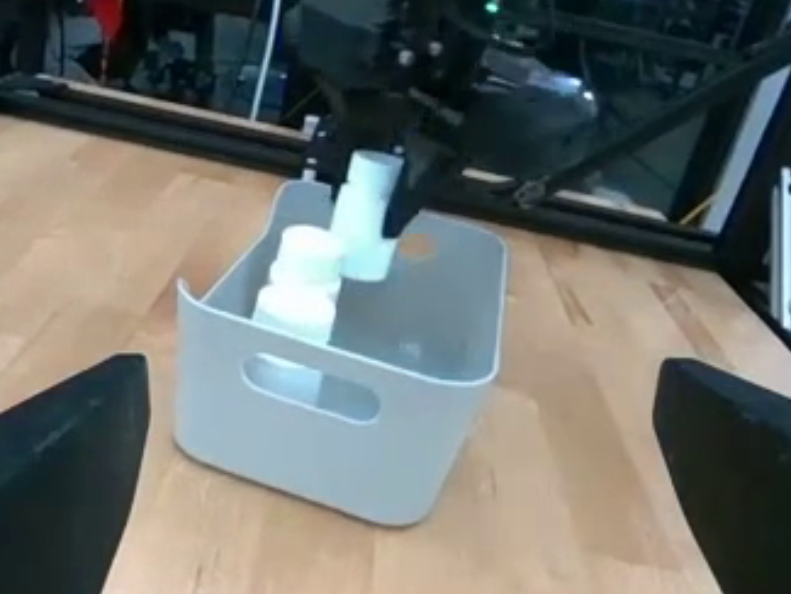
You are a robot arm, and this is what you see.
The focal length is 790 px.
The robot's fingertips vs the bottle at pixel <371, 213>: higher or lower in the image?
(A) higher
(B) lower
(B) lower
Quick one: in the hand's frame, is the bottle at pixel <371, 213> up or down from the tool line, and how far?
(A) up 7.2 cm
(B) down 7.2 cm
(B) down 7.2 cm
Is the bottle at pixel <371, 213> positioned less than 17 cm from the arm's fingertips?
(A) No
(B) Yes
(A) No
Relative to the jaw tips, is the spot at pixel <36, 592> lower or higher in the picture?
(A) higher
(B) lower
(B) lower
